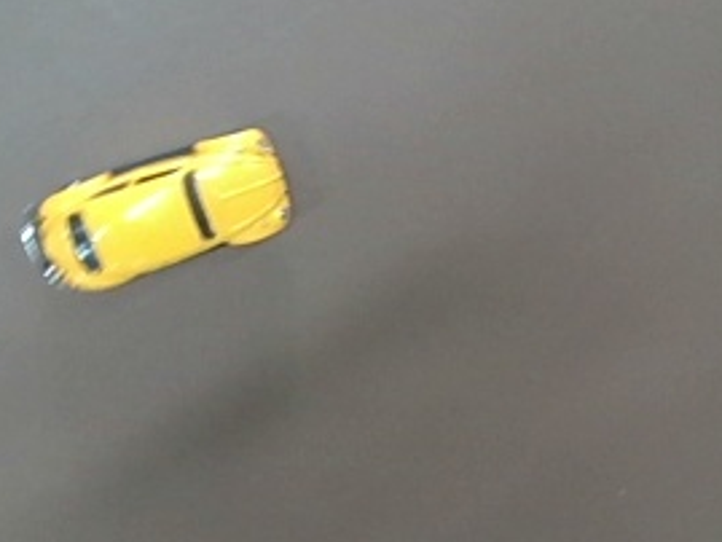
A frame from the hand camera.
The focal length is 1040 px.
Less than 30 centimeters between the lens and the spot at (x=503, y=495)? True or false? False.
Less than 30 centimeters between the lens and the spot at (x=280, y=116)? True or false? False.
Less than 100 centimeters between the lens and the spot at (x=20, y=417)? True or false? True.
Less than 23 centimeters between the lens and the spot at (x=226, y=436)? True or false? False.
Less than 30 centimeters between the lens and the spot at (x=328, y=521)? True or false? False.
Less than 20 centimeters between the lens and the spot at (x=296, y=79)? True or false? False.
